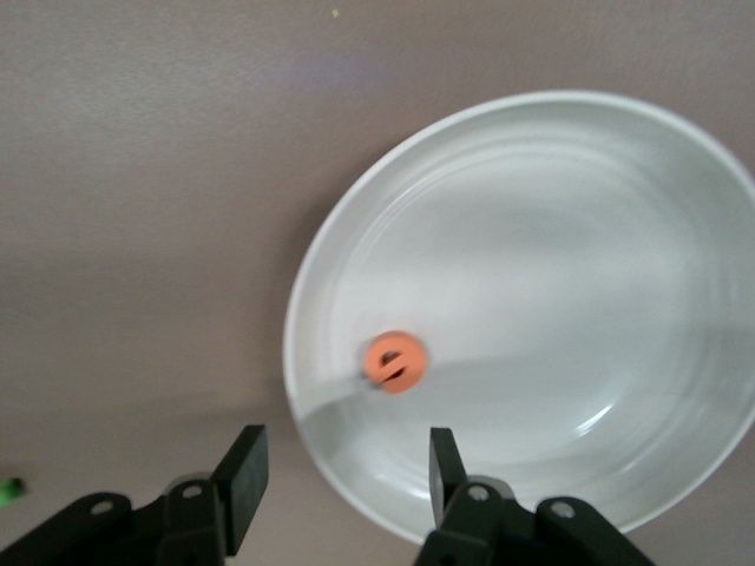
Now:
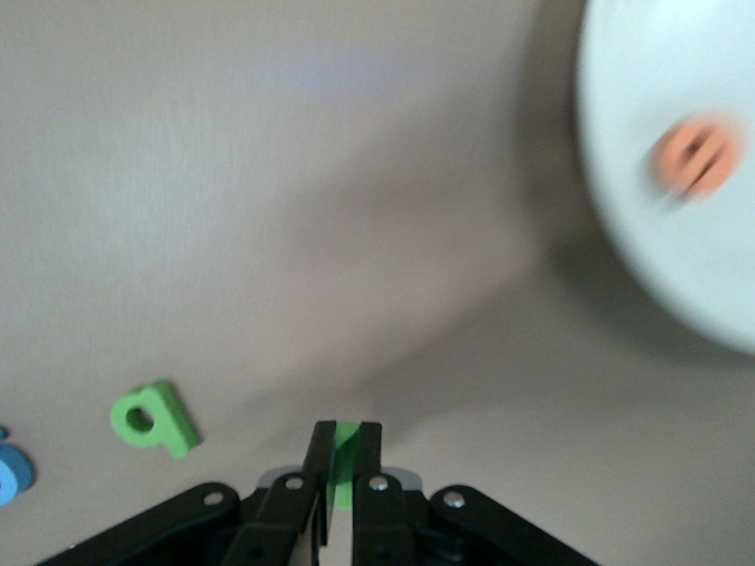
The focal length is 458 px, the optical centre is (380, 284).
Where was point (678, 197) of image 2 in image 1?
[374, 385]
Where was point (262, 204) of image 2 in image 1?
[37, 246]
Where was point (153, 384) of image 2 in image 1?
out of view
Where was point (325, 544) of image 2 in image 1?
on the gripper
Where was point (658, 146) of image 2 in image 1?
[369, 340]
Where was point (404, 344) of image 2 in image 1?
[124, 401]
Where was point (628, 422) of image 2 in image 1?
[289, 527]
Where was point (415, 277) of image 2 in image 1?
[150, 355]
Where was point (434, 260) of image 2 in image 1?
[170, 348]
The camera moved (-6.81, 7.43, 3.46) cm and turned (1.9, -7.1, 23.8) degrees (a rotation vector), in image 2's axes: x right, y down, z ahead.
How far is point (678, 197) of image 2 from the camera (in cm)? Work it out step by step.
In image 1: (374, 385)
Lens distortion: small
With the camera's turn undone = (374, 385) rotated by (-1.9, 7.1, -23.8) degrees = (475, 384)
Shift in x = 475 − 678 = -203 px
Pixels from centre = 475 − 380 = 95 px
Depth = (focal length × move right − pixels from centre × move ahead) ÷ shift = (458 × (-6.81) − 95 × 3.46) ÷ (-203) = (-3118.98 − 328.7) ÷ (-203) = -3447.68 ÷ (-203) = 17.0 cm
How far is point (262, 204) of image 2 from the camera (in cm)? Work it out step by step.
In image 1: (37, 246)
Lens distortion: small
With the camera's turn undone = (37, 246) rotated by (-1.9, 7.1, -23.8) degrees = (132, 383)
Shift in y = 383 − 204 = 179 px
Pixels from centre = 383 − 284 = 99 px
Depth = (focal length × move down − pixels from centre × move ahead) ÷ shift = (458 × 7.43 − 99 × 3.46) ÷ 179 = (3402.94 − 342.54) ÷ 179 = 3060.4 ÷ 179 = 17.1 cm
